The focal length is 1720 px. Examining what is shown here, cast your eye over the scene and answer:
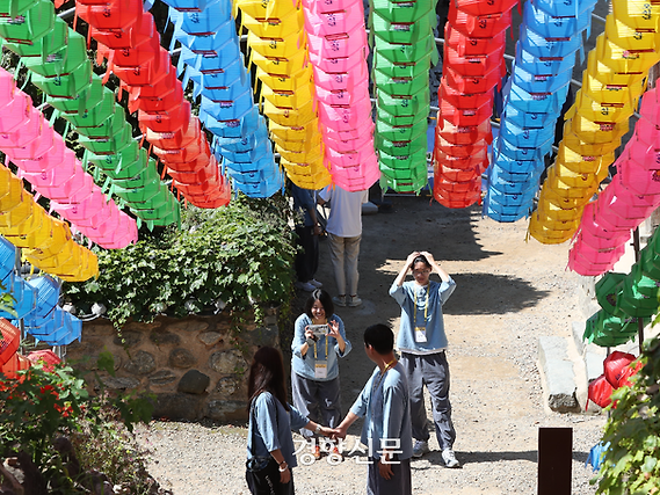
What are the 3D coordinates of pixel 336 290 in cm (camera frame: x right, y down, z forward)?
(8, 48, 1916)

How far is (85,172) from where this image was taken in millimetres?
9569

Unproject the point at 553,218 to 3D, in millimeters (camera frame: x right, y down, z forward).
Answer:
(1322, -171, 10127)

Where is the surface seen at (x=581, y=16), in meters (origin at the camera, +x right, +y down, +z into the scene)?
(1.10, -1.01, 7.49)

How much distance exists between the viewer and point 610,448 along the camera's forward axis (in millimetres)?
5561

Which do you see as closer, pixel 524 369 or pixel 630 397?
pixel 630 397

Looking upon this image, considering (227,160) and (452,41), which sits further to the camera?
(227,160)

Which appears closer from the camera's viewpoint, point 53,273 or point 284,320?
point 53,273

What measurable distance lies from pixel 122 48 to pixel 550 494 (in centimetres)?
287

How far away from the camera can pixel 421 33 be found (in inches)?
297

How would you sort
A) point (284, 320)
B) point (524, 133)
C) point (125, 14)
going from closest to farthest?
point (125, 14)
point (524, 133)
point (284, 320)

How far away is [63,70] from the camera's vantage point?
7.39m

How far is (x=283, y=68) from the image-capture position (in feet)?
26.3

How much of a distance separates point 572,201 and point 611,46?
7.41ft

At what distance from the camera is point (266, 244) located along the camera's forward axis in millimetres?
14006

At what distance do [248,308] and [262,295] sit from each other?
18 cm

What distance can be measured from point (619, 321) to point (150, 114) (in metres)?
3.02

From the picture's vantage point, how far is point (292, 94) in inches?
332

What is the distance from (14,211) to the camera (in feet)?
28.2

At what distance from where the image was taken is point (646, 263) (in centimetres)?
848

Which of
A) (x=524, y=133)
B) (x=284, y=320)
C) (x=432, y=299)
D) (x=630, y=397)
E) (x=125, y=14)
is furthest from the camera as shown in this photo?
(x=284, y=320)

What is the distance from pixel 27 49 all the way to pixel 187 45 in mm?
879

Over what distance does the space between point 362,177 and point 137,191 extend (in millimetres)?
1310
